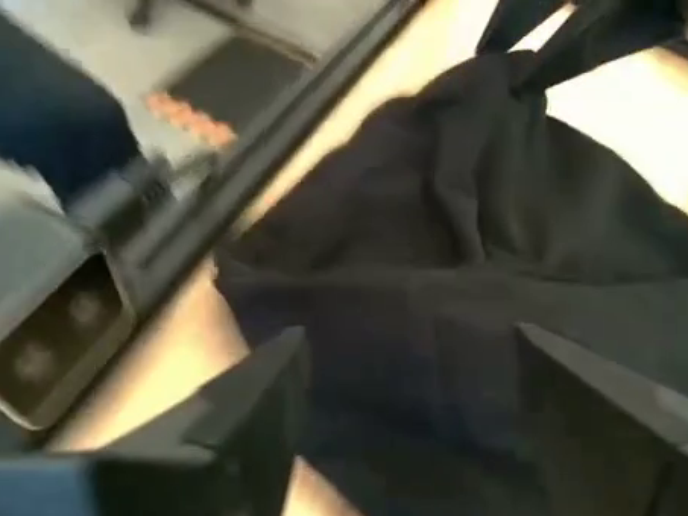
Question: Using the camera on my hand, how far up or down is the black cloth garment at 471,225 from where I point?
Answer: Up by 0.2 centimetres

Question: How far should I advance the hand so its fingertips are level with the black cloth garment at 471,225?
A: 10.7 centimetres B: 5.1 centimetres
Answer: A

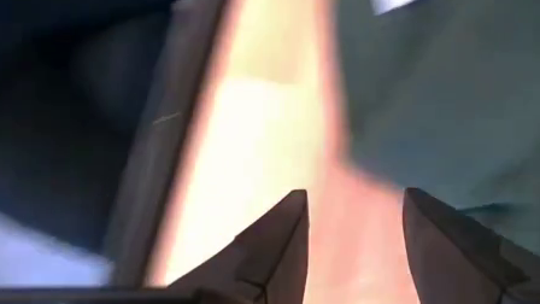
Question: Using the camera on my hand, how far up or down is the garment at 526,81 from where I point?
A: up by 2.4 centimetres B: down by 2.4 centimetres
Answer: A

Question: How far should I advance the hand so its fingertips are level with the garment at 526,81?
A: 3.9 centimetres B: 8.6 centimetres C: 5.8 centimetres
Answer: C

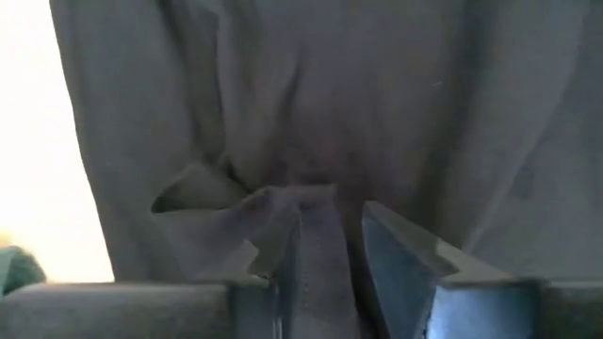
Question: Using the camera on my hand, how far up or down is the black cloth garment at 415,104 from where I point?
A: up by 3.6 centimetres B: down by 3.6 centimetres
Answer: A

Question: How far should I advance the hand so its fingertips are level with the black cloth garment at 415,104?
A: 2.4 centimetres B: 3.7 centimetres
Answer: B

